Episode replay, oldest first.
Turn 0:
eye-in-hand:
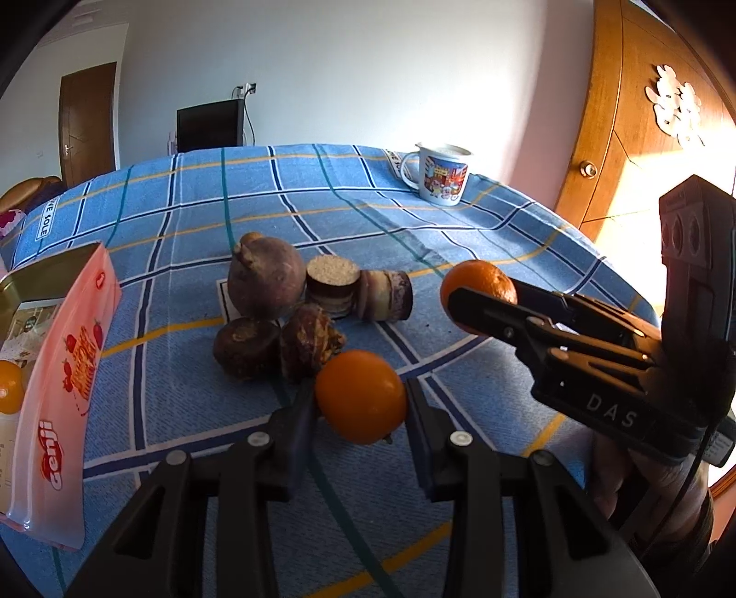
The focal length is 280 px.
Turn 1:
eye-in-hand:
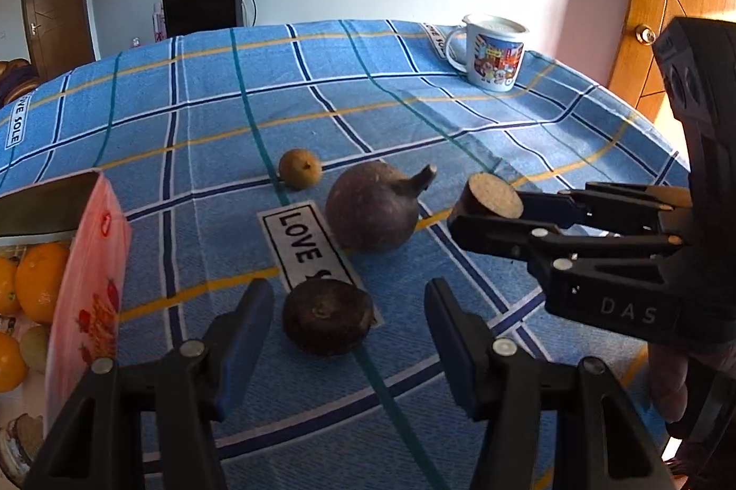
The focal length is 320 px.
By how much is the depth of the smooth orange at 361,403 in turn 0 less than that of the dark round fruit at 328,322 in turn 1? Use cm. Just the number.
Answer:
2.1
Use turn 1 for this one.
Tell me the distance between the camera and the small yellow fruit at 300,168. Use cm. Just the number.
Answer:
20.3
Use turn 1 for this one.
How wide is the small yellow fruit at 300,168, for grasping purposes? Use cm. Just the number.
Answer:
2.9
